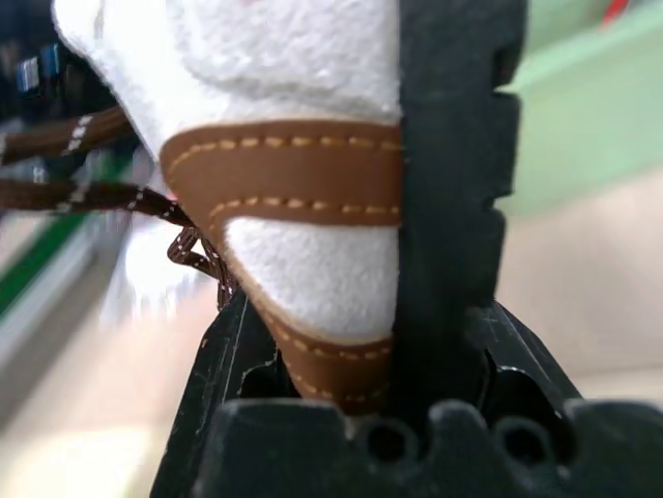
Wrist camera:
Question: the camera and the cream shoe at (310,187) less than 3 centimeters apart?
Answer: No.

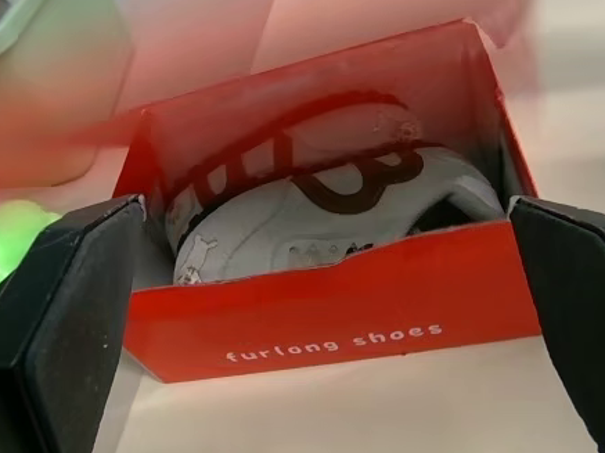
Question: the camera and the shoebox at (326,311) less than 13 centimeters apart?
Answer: No.

